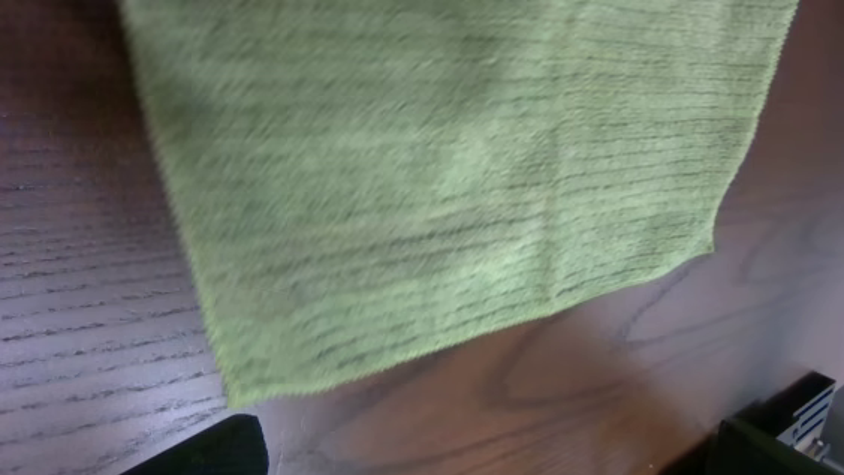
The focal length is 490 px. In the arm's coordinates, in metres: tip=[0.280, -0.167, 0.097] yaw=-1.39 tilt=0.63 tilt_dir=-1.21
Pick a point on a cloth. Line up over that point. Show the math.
Cloth: pixel (451, 164)
Where the gripper would land: (305, 278)
Offset right in the picture ≈ 0.063 m
Offset up in the picture ≈ 0.037 m
Picture right, in the arm's axes = (cos(yaw), sin(yaw)) = (cos(-1.39), sin(-1.39)) = (0.180, -0.984)
Picture up, in the arm's axes = (-sin(yaw), cos(yaw)) = (0.984, 0.180)
Move = offset right × picture right + offset up × picture up = 0.063 × (0.180, -0.984) + 0.037 × (0.984, 0.180) = (0.048, -0.055) m
Goal = tip + move = (0.280, -0.167) + (0.048, -0.055) = (0.328, -0.222) m
Length of the move = √(0.048² + (-0.055)²) = 0.073 m
Lined up before moving (within 0.02 m)? 0.073 ≥ 0.02, so no
